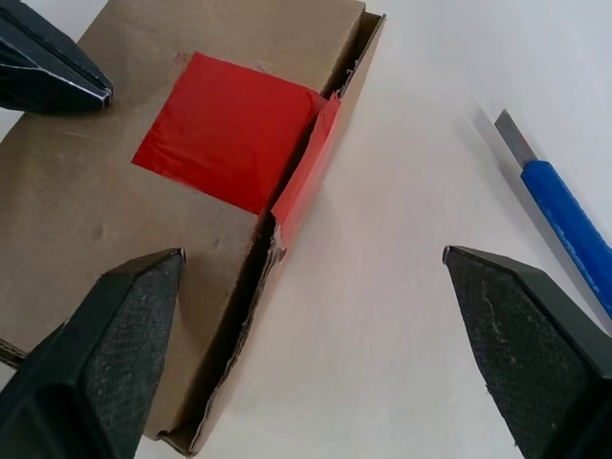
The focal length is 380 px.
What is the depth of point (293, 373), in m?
0.145
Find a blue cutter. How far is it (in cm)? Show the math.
Location: (565, 221)
Edge pixels: (548, 219), (577, 200)
Apparent size = sqrt((577 - 548)**2 + (219 - 200)**2) = 35 px
Actual size ~ 1.4 cm
Distance = focal length * actual size / apparent size = 380 * 1.4 / 35 = 15.2 cm
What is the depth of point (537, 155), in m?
0.169
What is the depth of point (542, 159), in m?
0.168
